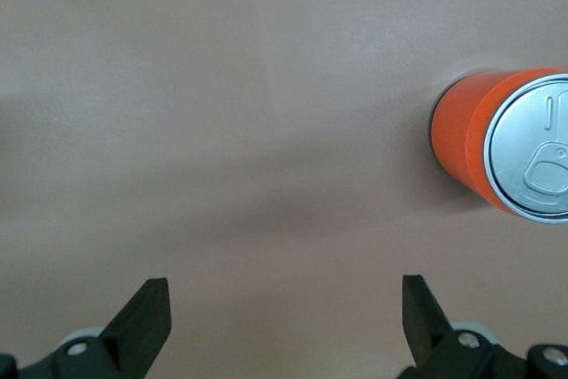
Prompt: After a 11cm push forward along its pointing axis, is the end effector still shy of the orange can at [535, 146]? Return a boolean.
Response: True

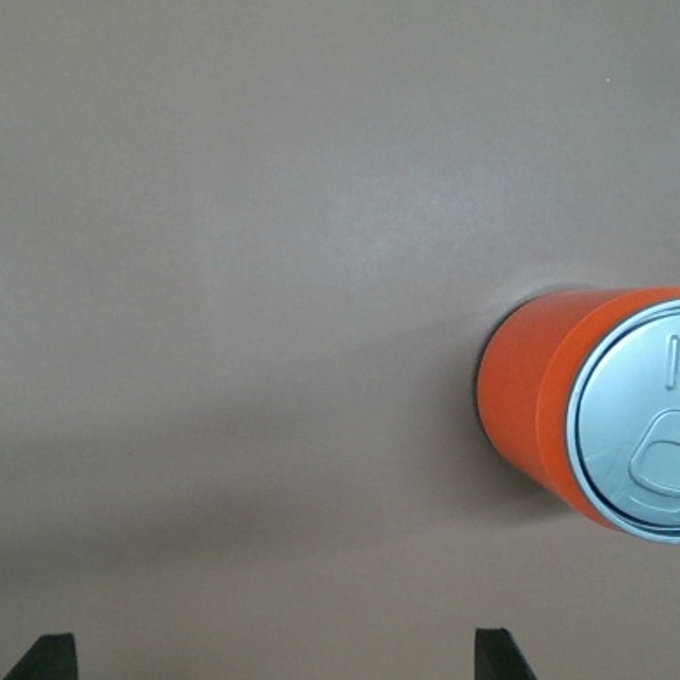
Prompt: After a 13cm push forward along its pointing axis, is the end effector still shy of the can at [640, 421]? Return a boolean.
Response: True

